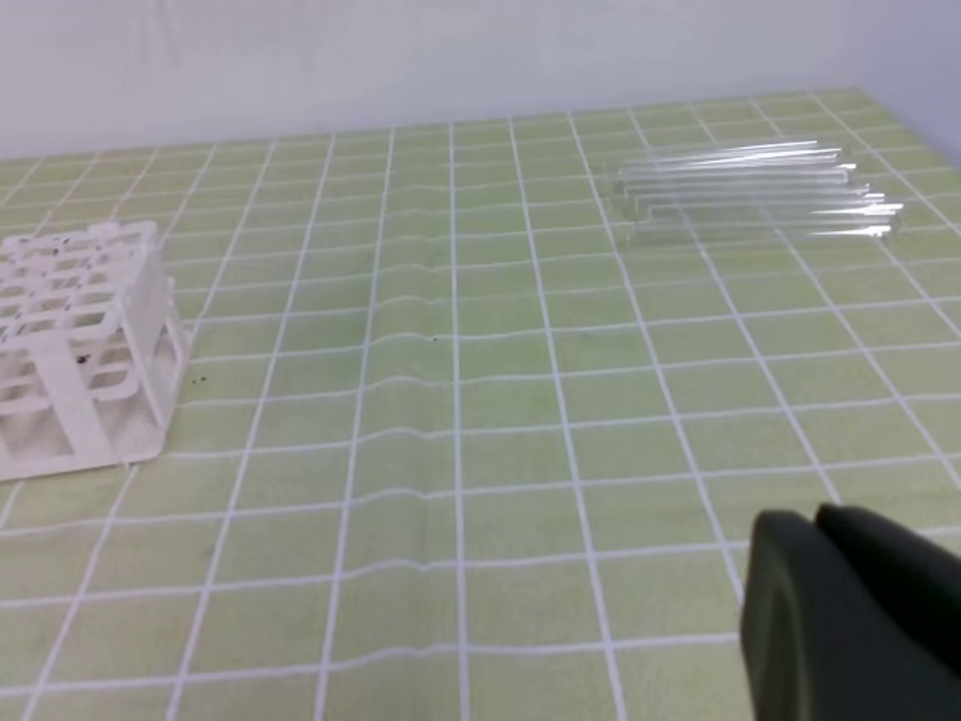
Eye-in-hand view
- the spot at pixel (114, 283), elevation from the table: 70 mm
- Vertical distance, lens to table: 238 mm
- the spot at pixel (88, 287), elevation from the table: 69 mm
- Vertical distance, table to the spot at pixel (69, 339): 62 mm
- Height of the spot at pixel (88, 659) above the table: 0 mm
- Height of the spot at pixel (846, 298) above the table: 0 mm
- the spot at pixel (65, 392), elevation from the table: 40 mm
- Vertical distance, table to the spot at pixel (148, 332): 47 mm
